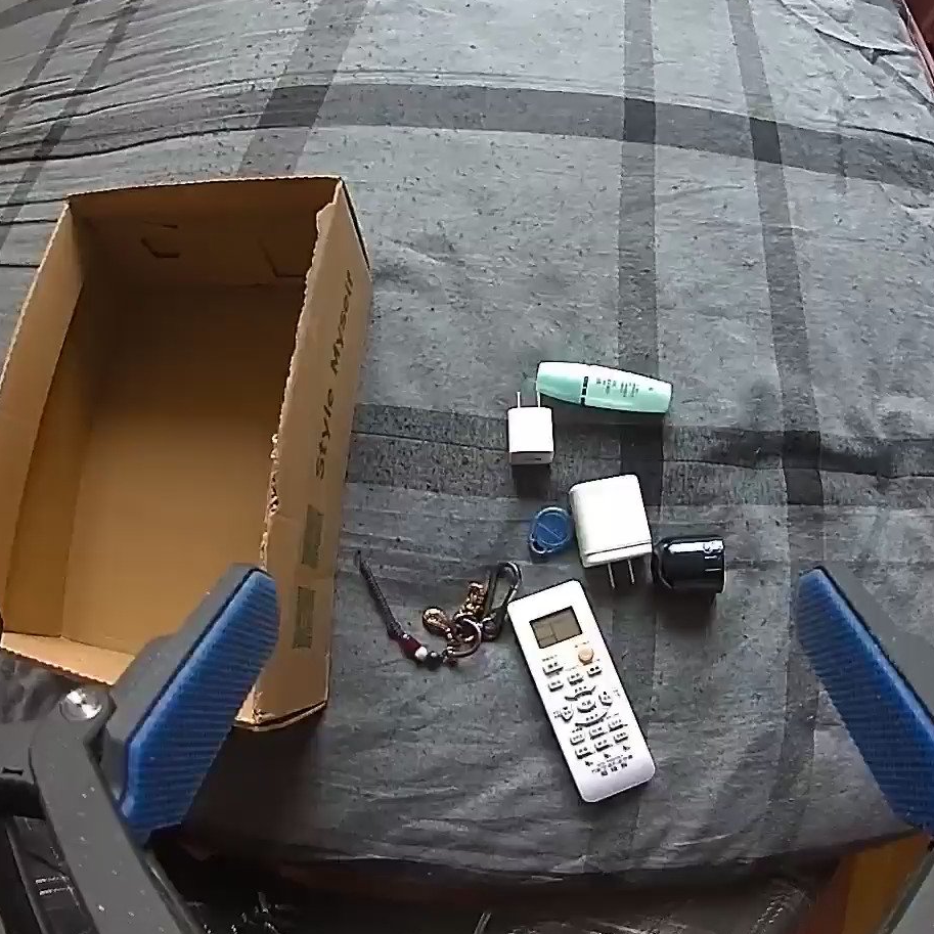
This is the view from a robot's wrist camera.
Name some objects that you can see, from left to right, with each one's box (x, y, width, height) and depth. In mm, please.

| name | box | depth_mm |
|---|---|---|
| keychain | [356, 551, 165, 118] | 371 |
| white remote control | [507, 580, 148, 222] | 336 |
| white power adapter | [507, 396, 47, 69] | 395 |
| mint green tube | [536, 362, 136, 52] | 410 |
| white power adapter | [569, 475, 84, 111] | 377 |
| black cylindrical object | [652, 535, 73, 61] | 362 |

